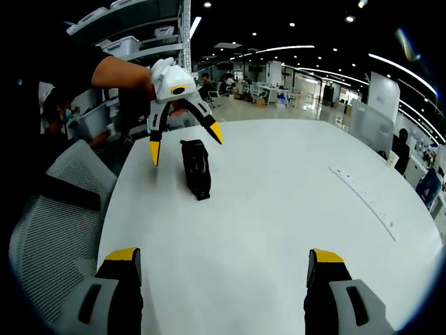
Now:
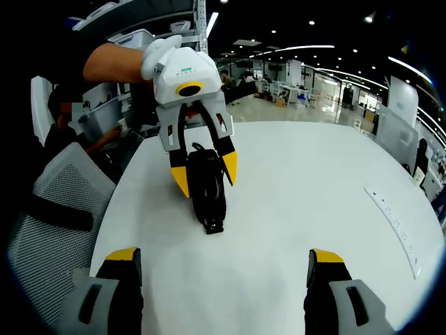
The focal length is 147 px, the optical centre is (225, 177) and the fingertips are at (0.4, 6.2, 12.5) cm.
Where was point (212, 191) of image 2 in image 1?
[200, 166]
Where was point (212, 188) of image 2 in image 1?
[200, 164]
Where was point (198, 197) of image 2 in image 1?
[190, 172]
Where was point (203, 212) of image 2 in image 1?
[195, 186]
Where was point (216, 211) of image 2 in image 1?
[204, 183]
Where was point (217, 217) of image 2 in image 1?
[205, 189]
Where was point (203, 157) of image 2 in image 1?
[191, 144]
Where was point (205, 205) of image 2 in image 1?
[196, 178]
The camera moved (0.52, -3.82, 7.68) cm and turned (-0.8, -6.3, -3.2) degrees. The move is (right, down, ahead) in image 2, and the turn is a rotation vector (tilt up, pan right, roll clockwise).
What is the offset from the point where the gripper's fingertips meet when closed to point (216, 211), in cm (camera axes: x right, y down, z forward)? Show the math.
Match in image 1: (204, 183)
Lens distortion: small
Corrected for the turn = (204, 183) rotated by (0.8, 6.3, 3.2) degrees = (220, 180)
Disparity in y = 180 - 211 = -31 px
Pixels from centre = 180 - 177 = 3 px
Depth = (focal length · move down - pixels from centre · move ahead) / disparity = (147 · (-3.82) - 3 · 7.68) / (-31) = (-561.54 - 23.04) / (-31) = -584.58 / (-31) = 18.9 cm
Right of the camera = (x - centre x) · depth / focal length = (216 - 225) · 18.9 / 147 = -1.2 cm
Down from the camera = (y - centre y) · depth / focal length = (211 - 177) · 18.9 / 147 = 4.4 cm
From the fingertips = (right, down, depth) - fingertips = (-1.2, 4.4, 18.9) - (0.4, 6.2, 12.5) = (-1.6, -1.8, 6.4) cm
Between the fingers? no
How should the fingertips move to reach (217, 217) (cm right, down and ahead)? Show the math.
Match in image 1: (205, 189)
Lens distortion: small
Corrected for the turn = (205, 189) rotated by (0.8, 6.3, 3.2) degrees = (221, 186)
Disparity in y = 186 - 217 = -31 px
Pixels from centre = 186 - 177 = 9 px
Depth = (focal length · move down - pixels from centre · move ahead) / disparity = (147 · (-3.82) - 9 · 7.68) / (-31) = (-561.54 - 69.12) / (-31) = -630.66 / (-31) = 20.3 cm
Right of the camera = (x - centre x) · depth / focal length = (217 - 225) · 20.3 / 147 = -1.1 cm
Down from the camera = (y - centre y) · depth / focal length = (217 - 177) · 20.3 / 147 = 5.5 cm
From the fingertips = (right, down, depth) - fingertips = (-1.1, 5.5, 20.3) - (0.4, 6.2, 12.5) = (-1.5, -0.7, 7.8) cm
Between the fingers? no
